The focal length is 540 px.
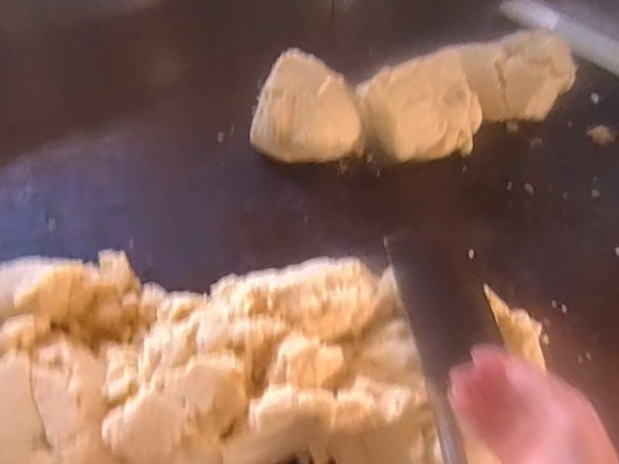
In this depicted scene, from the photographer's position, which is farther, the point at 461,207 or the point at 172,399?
the point at 461,207

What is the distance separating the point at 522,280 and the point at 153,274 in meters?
0.552

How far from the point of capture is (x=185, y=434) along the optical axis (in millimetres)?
494

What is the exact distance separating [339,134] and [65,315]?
0.511 meters

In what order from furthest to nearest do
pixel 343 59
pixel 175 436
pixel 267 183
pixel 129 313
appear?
pixel 343 59 > pixel 267 183 > pixel 129 313 > pixel 175 436

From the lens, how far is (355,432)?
511 mm

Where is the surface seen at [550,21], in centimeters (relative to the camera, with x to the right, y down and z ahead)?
(58.6, -51.3, 132.4)

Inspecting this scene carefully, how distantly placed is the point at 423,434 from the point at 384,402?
1.90 inches

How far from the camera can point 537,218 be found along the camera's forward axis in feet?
2.979

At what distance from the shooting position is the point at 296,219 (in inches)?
34.35

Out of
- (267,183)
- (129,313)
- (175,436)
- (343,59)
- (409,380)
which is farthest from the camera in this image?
(343,59)

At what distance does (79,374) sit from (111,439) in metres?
0.085

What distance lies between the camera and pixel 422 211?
0.899 m

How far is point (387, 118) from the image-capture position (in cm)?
89.8

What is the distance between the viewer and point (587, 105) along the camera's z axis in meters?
1.075

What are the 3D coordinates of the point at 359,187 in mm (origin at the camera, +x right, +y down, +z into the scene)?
(86, -77, 928)

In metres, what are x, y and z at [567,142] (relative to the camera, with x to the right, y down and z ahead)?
(0.479, -0.167, 1.010)

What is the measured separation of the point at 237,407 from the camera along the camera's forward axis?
51.0 centimetres

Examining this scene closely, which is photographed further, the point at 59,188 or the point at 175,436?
the point at 59,188

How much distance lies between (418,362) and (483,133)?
59.5 cm

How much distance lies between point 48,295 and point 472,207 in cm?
65.5

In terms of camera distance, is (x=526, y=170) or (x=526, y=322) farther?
(x=526, y=170)

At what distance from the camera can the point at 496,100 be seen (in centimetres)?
103.4
